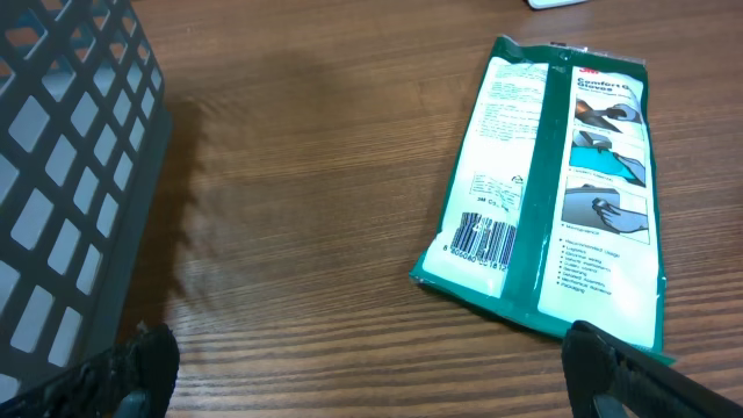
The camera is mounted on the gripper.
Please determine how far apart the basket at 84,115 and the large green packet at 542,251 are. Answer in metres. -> Roughly 0.276 m in a straight line.
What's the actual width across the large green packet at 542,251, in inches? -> My estimate is 5.2 in.
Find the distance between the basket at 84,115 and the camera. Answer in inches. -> 8.2 in or so.
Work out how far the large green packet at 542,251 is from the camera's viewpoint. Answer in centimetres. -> The camera is 22.7 cm from the large green packet at 542,251.
